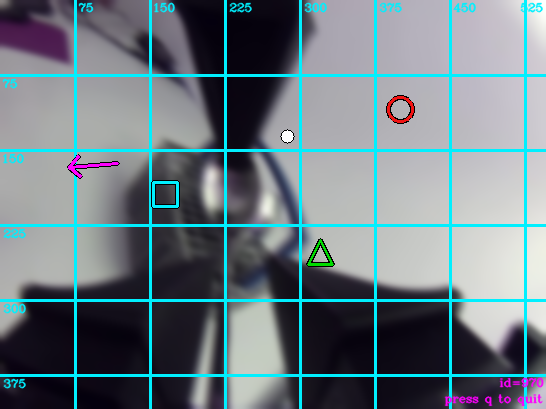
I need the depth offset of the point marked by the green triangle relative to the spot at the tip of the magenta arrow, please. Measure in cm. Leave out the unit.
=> 49.4
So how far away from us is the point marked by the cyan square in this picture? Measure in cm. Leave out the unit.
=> 29.0
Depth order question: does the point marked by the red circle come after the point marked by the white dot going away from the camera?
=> no
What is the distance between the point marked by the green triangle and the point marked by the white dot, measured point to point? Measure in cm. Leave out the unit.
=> 38.3
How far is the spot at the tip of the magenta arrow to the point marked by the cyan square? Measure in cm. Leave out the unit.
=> 17.7
